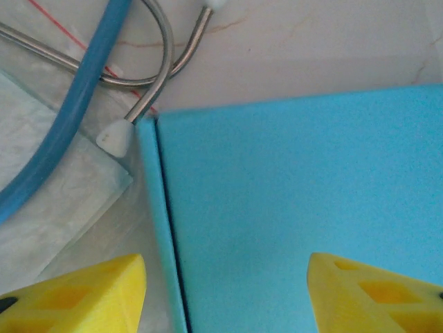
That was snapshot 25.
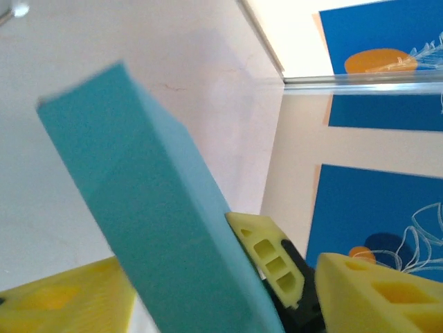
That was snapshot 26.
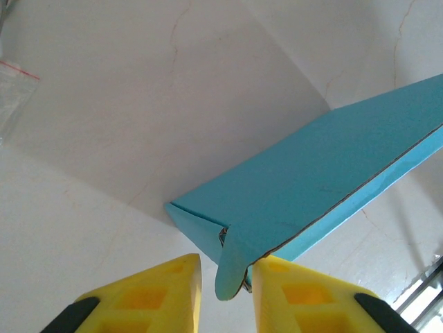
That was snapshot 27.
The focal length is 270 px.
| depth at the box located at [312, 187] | 12.9 cm |
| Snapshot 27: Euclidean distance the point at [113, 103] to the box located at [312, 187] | 16.4 cm |
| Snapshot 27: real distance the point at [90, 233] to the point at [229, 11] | 22.6 cm |
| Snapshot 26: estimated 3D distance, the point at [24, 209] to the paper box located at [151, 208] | 23.4 cm |
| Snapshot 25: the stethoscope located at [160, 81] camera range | 11.6 cm |
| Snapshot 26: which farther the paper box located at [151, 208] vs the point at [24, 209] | the point at [24, 209] |
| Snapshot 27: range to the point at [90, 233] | 20.4 cm |
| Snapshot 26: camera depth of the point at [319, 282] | 9.2 cm |
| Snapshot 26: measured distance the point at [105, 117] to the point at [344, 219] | 73.2 cm |
